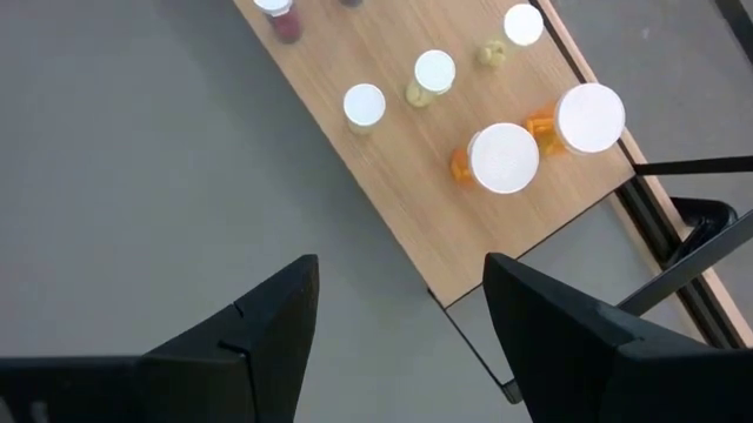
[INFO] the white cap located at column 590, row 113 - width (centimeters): 4.4
